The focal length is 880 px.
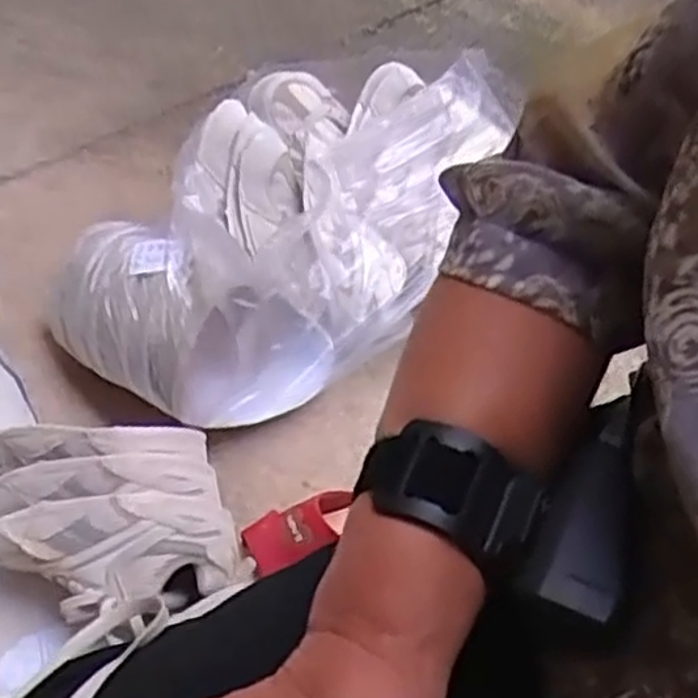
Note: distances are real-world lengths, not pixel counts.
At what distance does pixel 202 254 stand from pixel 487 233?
49.5 cm

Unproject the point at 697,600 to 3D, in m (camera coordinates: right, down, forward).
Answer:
(0.114, 0.082, 0.294)

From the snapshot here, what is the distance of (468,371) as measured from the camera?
0.32 m

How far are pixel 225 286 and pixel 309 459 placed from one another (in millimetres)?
248

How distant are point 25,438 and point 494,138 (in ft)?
1.94

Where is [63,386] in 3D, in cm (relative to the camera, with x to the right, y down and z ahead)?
(-30.2, 4.0, 92.1)

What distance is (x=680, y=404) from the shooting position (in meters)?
0.25

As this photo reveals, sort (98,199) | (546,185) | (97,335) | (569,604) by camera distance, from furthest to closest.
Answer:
(98,199), (97,335), (546,185), (569,604)

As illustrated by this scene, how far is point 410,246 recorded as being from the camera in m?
0.94

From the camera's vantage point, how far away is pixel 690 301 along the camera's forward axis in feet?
0.83

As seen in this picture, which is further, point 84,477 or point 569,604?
point 84,477

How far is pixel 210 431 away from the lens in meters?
0.85

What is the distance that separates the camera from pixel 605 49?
58.23 inches

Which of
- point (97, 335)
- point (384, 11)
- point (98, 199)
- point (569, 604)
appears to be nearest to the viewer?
point (569, 604)

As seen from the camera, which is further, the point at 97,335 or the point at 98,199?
the point at 98,199

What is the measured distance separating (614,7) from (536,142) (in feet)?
4.54

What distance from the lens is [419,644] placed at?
0.28 metres

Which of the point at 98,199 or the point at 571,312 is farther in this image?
the point at 98,199

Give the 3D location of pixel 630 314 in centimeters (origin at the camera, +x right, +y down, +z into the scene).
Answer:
(10.3, -1.2, 32.9)

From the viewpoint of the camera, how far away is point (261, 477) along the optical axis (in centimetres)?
90.9

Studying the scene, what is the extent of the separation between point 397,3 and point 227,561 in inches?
44.76

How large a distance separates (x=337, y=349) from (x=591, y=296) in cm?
59.4

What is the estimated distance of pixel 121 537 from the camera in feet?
2.26
